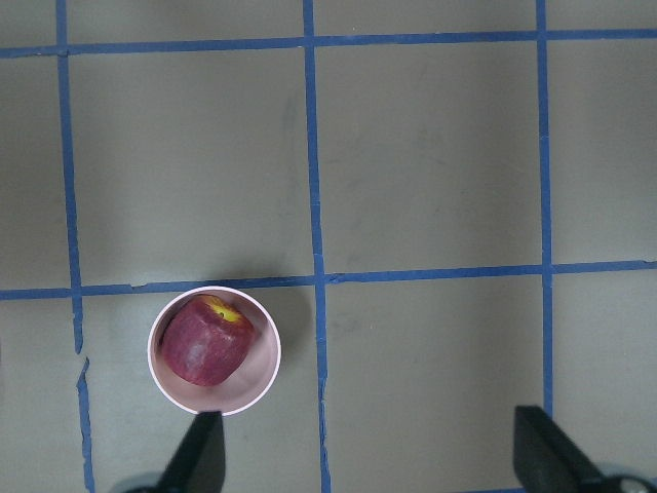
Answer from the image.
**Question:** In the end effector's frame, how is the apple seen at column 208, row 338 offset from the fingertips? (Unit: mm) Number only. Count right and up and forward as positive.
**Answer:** -126, -54, 272

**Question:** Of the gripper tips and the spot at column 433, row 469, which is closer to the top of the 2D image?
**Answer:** The gripper tips.

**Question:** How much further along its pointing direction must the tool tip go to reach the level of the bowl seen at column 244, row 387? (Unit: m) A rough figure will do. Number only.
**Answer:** 0.30

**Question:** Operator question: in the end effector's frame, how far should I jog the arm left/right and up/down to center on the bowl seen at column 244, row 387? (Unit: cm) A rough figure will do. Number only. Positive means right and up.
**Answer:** -10, -11

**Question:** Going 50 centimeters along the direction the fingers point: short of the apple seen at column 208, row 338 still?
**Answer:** No.

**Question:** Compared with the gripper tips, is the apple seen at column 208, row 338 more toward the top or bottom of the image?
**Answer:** Top.

